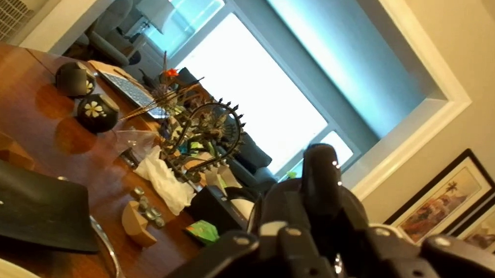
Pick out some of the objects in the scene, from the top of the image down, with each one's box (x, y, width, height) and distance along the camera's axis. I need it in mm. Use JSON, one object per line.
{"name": "black floral round vase", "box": [55, 62, 41, 36], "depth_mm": 661}
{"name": "black floral round vase", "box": [76, 94, 43, 39], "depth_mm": 626}
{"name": "crumpled white tissue", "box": [135, 146, 59, 69], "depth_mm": 695}
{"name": "black box", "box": [187, 186, 61, 49], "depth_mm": 716}
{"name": "wooden block", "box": [122, 201, 35, 47], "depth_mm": 469}

